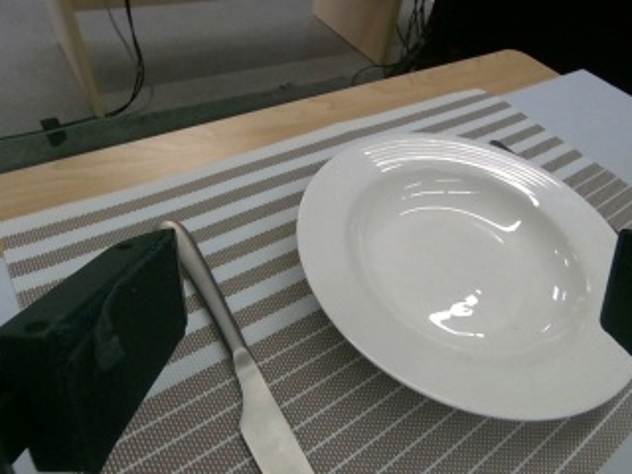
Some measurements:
**Range to point (287,141)? Round it. Say it as you would aloud.**
thirty-six centimetres

**Which object has the greater depth, point (567,443) or point (328,64)?**
point (328,64)

**Depth of point (70,97) from the viewer? Round it. Say it as you would aloud.**
one hundred fifty-eight centimetres

